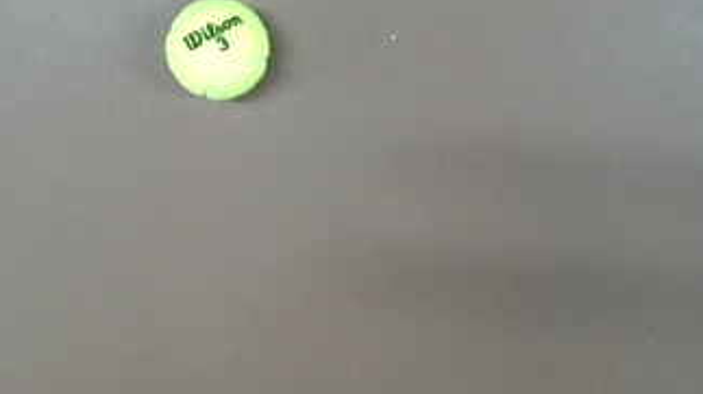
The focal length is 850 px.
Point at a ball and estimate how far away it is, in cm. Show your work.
Location: (218, 48)
Edges: (164, 48), (270, 48)
Size in pixels = 270 - 164 = 106 px
Real size: about 7.0 cm
Distance from the camera = focal length * real size / size in pixels = 850 * 7.0 / 106 = 56.1 cm
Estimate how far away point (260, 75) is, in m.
0.571
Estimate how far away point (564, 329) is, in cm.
63.4
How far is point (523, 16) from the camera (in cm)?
60.6
